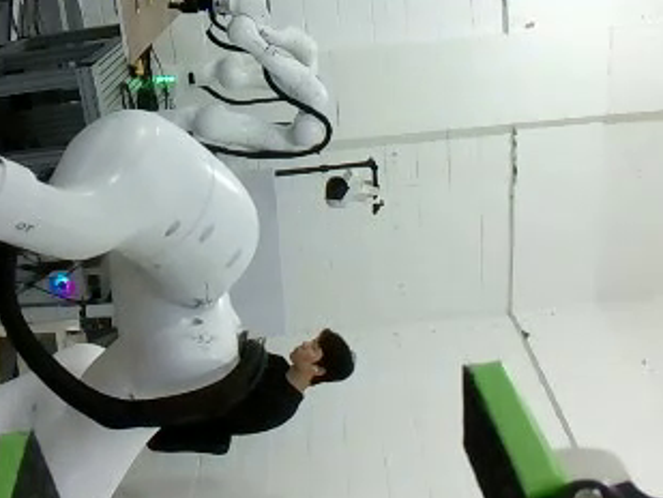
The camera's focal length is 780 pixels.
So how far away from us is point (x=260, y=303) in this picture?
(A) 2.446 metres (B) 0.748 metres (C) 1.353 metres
A

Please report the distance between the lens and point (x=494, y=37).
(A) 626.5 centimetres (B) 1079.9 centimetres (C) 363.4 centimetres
C

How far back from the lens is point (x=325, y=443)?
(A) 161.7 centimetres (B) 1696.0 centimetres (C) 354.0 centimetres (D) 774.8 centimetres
C

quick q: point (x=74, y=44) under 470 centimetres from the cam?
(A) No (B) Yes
B

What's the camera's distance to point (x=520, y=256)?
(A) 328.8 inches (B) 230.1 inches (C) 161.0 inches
C

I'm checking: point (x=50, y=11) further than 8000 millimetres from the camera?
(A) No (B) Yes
A

